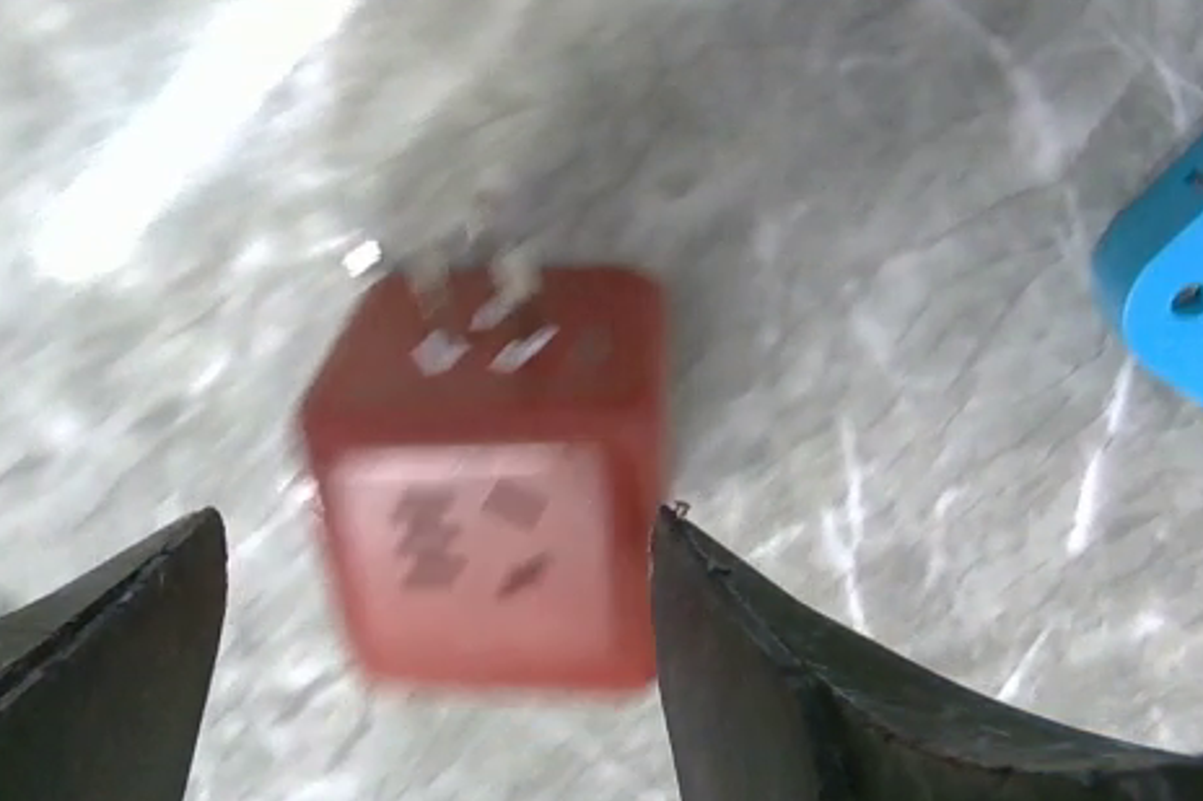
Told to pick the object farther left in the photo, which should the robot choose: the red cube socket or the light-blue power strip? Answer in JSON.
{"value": "the red cube socket"}
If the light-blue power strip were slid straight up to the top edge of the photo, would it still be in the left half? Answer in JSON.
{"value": "no"}
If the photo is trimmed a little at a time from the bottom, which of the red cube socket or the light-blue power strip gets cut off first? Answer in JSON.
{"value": "the red cube socket"}
